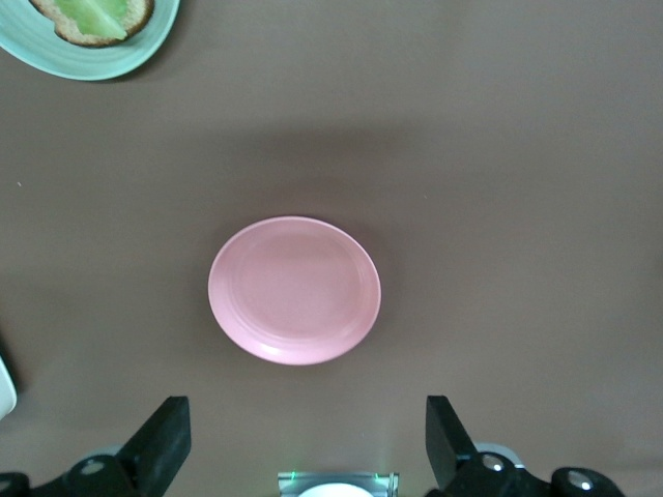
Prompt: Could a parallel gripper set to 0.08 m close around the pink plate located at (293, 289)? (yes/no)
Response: No

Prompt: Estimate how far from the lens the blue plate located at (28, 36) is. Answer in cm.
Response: The depth is 35.8 cm.

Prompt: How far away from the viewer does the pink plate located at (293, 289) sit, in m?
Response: Its depth is about 0.486 m.

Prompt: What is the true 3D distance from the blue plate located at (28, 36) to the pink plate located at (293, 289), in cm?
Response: Estimated: 35.2 cm.

